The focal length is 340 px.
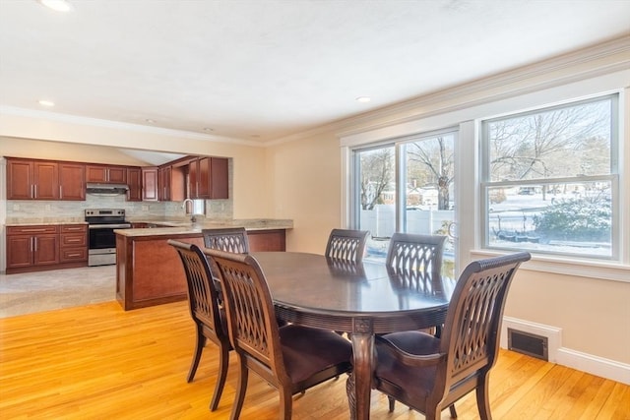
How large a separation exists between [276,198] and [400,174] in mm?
2464

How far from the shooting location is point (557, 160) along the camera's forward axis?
2.69 metres

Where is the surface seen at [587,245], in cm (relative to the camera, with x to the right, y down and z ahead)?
(203, 26, 253)

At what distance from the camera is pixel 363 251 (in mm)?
2832

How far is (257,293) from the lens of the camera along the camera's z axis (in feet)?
4.96

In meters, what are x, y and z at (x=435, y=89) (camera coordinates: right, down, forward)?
(1.14, -1.14, 3.21)

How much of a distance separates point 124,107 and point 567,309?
4.56m

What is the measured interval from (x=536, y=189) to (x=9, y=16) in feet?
12.5

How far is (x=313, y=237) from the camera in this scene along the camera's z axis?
194 inches

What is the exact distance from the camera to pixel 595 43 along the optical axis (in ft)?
7.65

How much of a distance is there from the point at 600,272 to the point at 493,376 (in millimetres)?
1046

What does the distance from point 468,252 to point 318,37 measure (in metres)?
2.27

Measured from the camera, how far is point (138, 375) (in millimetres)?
2430

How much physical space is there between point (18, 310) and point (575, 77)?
231 inches

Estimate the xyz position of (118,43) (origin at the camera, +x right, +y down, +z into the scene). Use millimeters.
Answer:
(-1324, -1122, 2295)

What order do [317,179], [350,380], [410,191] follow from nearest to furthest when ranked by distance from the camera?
[350,380]
[410,191]
[317,179]

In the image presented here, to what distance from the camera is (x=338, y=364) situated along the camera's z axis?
1.70 m

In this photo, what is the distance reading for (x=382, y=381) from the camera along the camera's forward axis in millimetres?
1547

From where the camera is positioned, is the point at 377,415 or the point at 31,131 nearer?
the point at 377,415

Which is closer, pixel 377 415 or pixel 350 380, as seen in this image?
pixel 350 380

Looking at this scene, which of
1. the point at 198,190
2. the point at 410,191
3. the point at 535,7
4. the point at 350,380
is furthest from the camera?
the point at 198,190

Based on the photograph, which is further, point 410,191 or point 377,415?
point 410,191

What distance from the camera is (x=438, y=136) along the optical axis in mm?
3488
